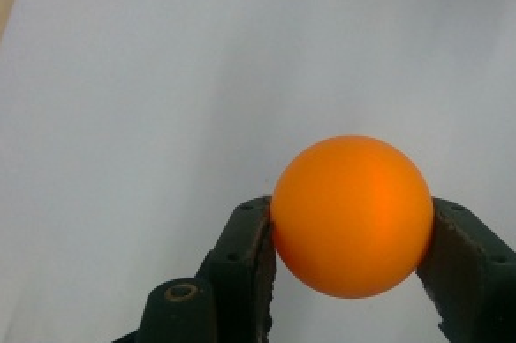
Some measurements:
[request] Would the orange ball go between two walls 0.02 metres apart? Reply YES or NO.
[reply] NO.
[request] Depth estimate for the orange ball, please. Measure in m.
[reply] 0.074 metres.
